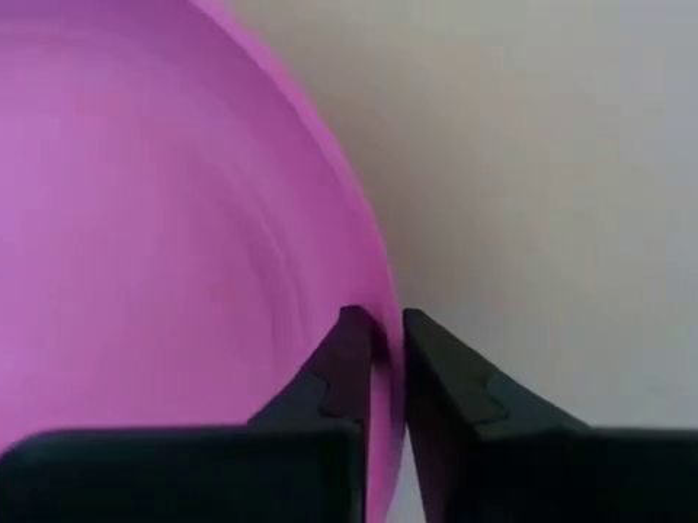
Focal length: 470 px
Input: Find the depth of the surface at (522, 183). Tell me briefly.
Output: That's 11.0 cm.
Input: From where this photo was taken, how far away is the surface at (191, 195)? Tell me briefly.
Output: It's roughly 12.2 cm from the lens.
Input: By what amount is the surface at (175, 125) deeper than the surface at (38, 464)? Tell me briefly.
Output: Depth difference is 8.5 cm.
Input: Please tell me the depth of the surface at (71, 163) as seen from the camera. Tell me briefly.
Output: Roughly 12.4 cm.
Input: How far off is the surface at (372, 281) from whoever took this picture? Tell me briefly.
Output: Maybe 10.7 cm.
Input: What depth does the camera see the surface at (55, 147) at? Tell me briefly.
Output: It's 12.4 cm away.
